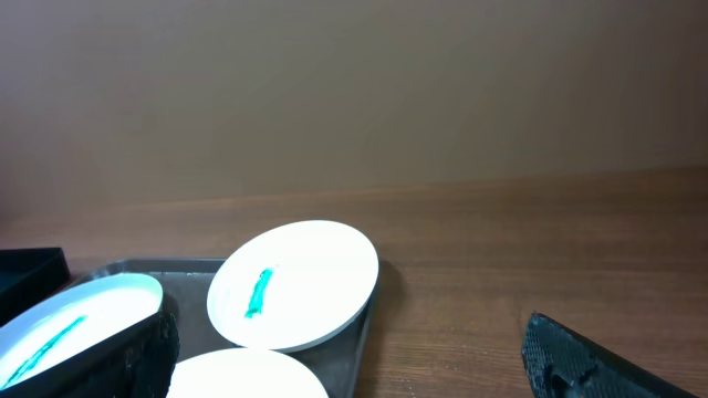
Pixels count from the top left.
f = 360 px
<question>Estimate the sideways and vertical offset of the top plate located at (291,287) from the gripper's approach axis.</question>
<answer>The sideways and vertical offset from the gripper's axis to the top plate located at (291,287) is 6.7 centimetres left and 18.5 centimetres down.</answer>
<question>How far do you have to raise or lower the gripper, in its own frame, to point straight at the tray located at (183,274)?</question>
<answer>The TCP, moving up or down in gripper coordinates to center on the tray located at (183,274), needs to go 21.6 centimetres down.</answer>
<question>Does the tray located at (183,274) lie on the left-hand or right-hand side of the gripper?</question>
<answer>Looks like left.</answer>
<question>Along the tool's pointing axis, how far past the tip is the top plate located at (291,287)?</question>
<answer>The top plate located at (291,287) is 24.8 centimetres ahead.</answer>
